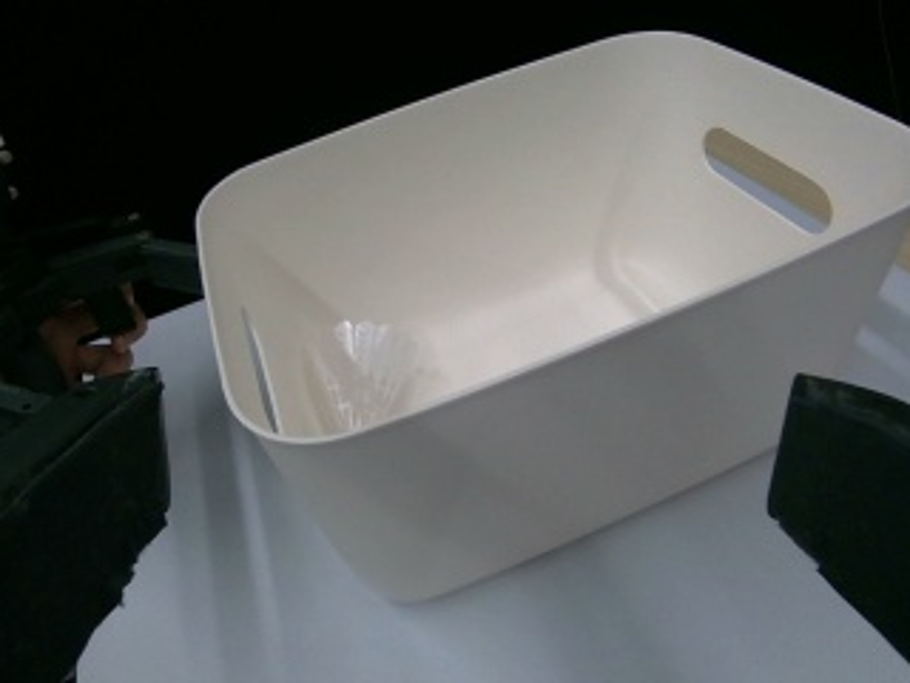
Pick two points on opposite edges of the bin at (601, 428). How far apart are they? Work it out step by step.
Physical span ≈ 22.7 cm
Edge pixels: (504, 72), (669, 496)
Span in the image = sqrt((669 - 504)^2 + (496 - 72)^2) = 455 px
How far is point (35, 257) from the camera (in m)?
0.286
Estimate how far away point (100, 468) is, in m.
0.069
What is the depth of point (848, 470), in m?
0.069
